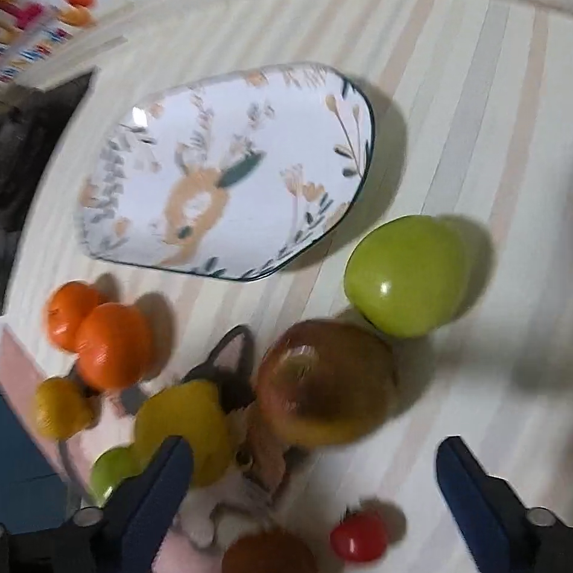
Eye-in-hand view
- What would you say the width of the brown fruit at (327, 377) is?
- Roughly 65 mm.
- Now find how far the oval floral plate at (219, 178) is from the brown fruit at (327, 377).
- Roughly 176 mm.
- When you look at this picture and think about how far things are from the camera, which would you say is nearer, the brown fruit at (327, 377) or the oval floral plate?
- The brown fruit.
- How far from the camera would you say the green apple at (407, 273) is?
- Roughly 152 mm.
